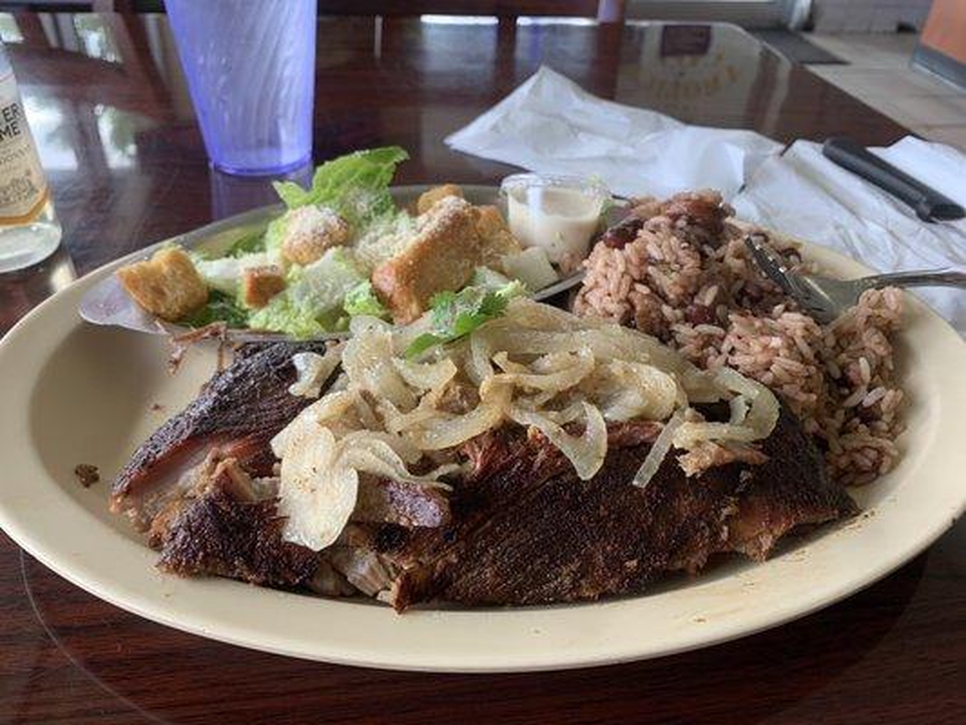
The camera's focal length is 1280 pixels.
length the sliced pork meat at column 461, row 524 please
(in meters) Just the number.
0.209

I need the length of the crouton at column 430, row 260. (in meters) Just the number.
0.049

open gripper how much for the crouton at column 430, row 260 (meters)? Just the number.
0.026

